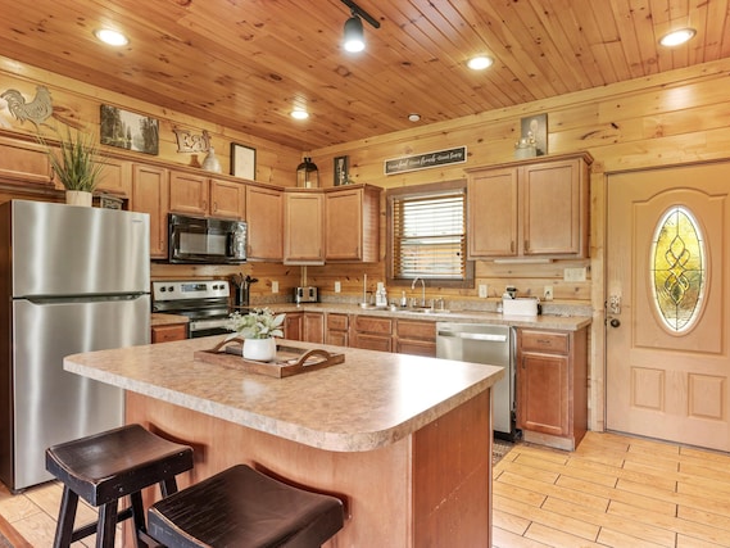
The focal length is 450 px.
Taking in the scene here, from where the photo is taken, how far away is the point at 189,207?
398cm

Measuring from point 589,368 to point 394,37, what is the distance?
2875 mm

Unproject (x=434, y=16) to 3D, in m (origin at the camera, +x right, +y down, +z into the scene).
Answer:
(0.40, -1.49, 2.56)

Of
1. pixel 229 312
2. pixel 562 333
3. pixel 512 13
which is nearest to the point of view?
pixel 512 13

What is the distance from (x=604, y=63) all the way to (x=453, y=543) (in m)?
3.22

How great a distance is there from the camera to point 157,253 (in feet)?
12.2

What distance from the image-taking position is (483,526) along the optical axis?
1647 mm

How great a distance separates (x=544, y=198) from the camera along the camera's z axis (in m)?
3.45

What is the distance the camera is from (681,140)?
125 inches

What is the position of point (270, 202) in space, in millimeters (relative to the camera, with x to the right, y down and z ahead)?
(-991, -752, 4705)

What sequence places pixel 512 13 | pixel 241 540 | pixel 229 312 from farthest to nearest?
pixel 229 312, pixel 512 13, pixel 241 540

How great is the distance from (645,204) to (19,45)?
4536 mm

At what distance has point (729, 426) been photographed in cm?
300

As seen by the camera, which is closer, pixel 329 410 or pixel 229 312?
pixel 329 410

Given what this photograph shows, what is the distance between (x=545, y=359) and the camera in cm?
319

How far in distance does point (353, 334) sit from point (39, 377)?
94.1 inches

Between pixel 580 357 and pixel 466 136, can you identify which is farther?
pixel 466 136

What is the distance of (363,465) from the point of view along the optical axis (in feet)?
4.15

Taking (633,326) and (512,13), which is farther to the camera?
(633,326)

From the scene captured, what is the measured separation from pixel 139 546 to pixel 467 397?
4.34 ft

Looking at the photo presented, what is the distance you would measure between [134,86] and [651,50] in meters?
3.82

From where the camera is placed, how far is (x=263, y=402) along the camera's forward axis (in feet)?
4.16

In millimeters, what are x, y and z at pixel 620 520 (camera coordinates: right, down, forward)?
(1307, 1261, 2239)
